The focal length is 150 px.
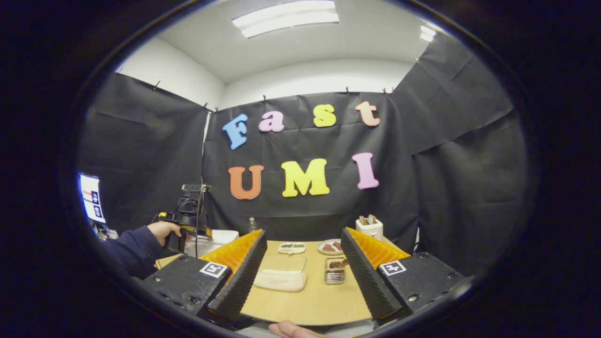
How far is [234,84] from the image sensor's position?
187.9 cm

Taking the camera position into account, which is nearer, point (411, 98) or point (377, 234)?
point (377, 234)

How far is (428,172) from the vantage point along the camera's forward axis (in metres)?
0.789

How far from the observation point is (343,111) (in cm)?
118.5

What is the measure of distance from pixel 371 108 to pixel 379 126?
22.4 cm

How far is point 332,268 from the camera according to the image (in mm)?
400

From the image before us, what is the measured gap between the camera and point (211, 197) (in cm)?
109.5

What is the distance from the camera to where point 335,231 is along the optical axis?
0.998 meters

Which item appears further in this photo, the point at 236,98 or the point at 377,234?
the point at 236,98

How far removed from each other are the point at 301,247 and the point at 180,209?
0.692 m

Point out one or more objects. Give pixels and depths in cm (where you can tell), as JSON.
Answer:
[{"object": "rice cooker", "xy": [218, 237]}, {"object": "chopstick holder", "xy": [334, 271], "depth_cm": 39.3}, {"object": "rice box", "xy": [280, 277], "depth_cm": 37.2}]

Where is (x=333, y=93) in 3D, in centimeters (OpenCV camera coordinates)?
(29.5, -83.7, 121.2)

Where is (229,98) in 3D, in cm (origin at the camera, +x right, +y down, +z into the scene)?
(-108.5, -125.8, 180.8)

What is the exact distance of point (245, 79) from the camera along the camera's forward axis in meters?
1.861

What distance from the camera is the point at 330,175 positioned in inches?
43.26

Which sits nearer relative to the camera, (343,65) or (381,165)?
(381,165)

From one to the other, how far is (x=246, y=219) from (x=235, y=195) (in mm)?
246

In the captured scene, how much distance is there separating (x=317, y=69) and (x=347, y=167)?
1688 millimetres
